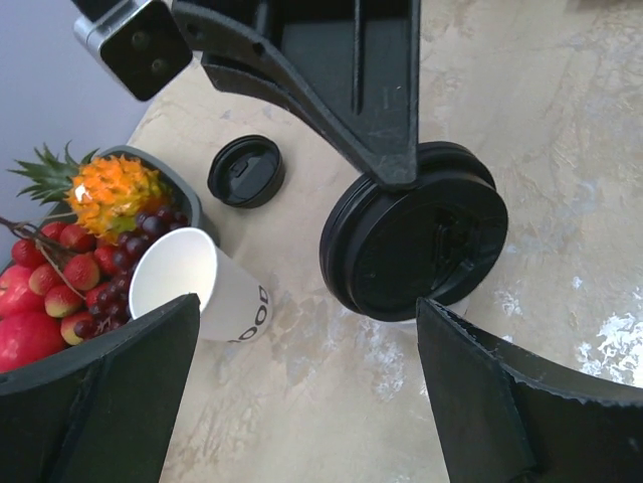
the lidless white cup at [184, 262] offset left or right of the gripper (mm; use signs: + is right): -118
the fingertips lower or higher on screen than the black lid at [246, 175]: lower
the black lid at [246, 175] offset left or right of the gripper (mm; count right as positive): -85
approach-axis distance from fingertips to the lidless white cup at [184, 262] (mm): 140
